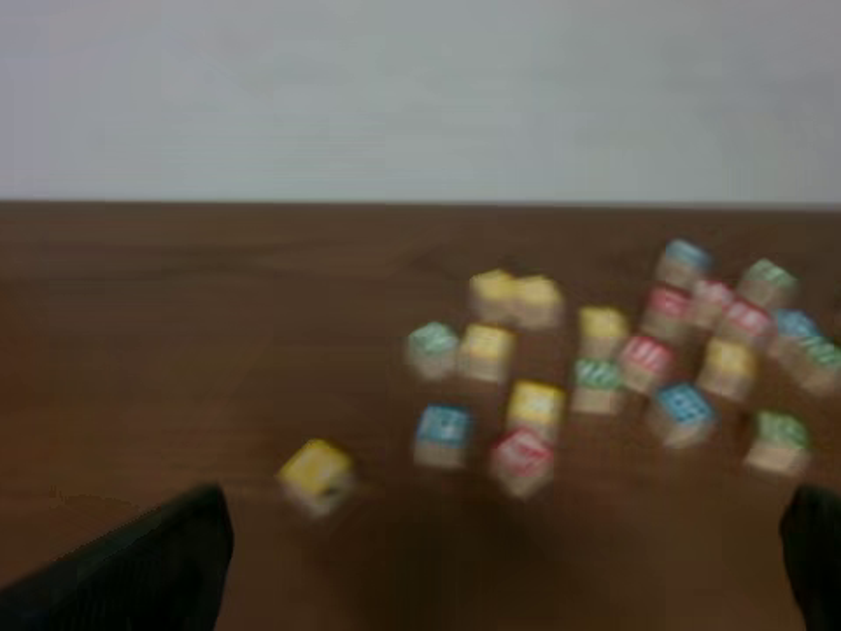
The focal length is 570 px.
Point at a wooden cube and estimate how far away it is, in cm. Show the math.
Position in the image: (316, 479)
Edges: (295, 501), (342, 454)
Size in pixels = √((342 − 295)² + (501 − 454)²) = 66 px
Physical size ≈ 4.1 cm
Depth = focal length × physical size / size in pixels = 570 × 4.1 / 66 = 35.4 cm
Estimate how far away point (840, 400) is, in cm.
46.6
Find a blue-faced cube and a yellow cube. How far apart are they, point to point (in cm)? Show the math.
Blue-faced cube: at (682, 414), depth ≈ 41.0 cm
Yellow cube: at (538, 400), depth ≈ 41.2 cm
Gap in the image plane ≈ 10.4 cm
Depth gap = 41.2 − 41.0 = 0.2 cm
Total distance = √(gap in the image plane² + depth gap²) = √(10.4² + 0.2²) = 10.4 cm
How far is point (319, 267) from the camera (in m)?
0.546
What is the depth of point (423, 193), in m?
0.630
